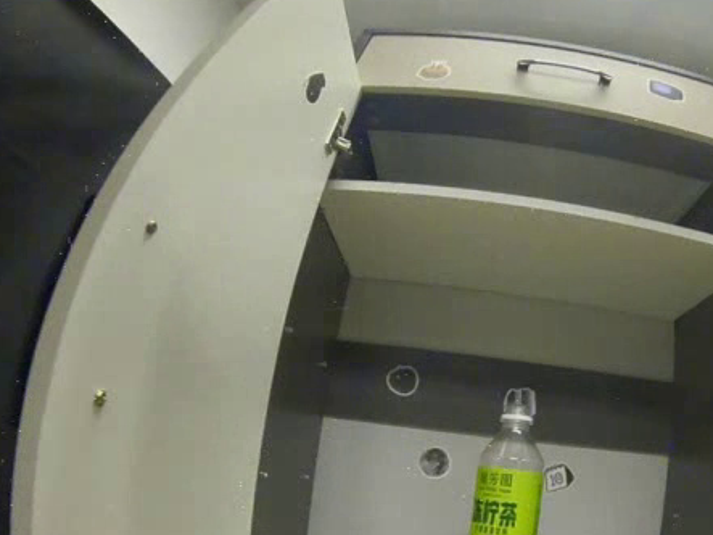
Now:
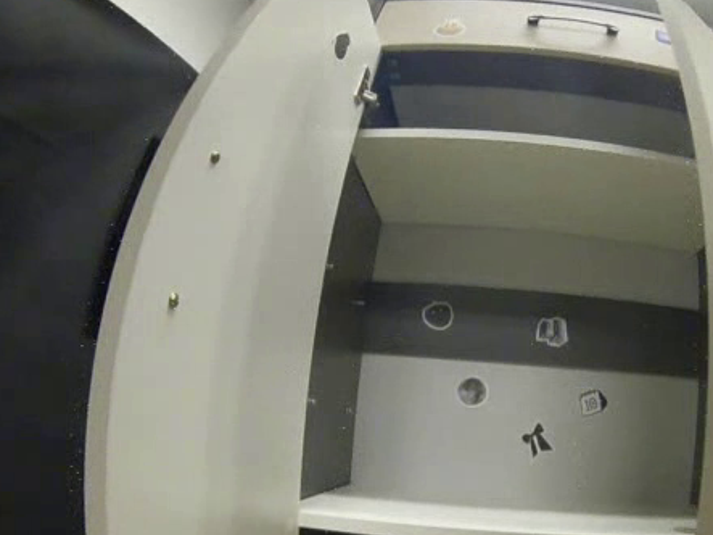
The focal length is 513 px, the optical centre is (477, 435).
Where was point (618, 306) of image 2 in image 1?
[590, 375]
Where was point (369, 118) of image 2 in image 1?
[341, 167]
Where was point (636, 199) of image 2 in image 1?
[615, 262]
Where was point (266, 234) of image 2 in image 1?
[211, 310]
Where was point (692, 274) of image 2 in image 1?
[674, 343]
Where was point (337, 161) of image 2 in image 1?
[303, 211]
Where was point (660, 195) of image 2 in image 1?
[641, 259]
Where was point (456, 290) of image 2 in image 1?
[423, 354]
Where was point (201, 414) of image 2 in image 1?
[135, 518]
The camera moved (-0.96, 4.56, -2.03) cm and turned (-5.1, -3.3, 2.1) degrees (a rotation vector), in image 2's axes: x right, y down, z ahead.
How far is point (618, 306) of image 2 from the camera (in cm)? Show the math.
In image 1: (590, 375)
Lens distortion: too large to triangulate
Estimated depth ≈ 67.2 cm
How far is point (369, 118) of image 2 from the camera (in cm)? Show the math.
In image 1: (341, 167)
Lens distortion: too large to triangulate
Estimated depth ≈ 45.8 cm
